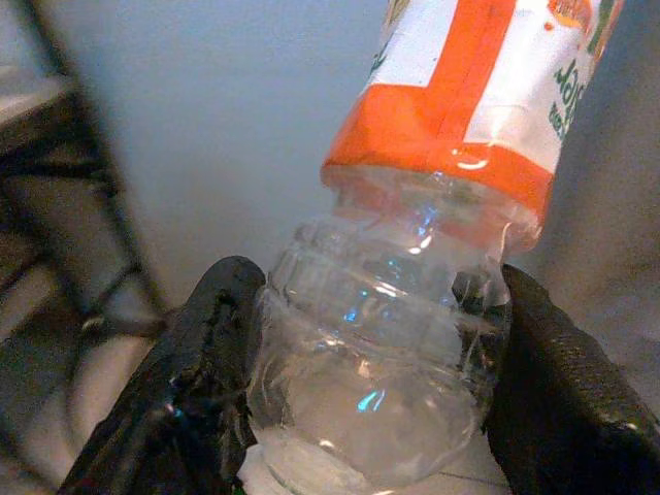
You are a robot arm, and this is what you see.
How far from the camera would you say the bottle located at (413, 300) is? 6.9 cm
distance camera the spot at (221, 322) 7.1 cm
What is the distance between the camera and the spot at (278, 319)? 7.5 cm
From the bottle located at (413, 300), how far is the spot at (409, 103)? 3.4 cm
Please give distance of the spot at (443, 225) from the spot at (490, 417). 3.7 cm
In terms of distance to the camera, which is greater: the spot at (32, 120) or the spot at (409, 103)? The spot at (32, 120)
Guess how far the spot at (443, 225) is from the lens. 7.0 cm
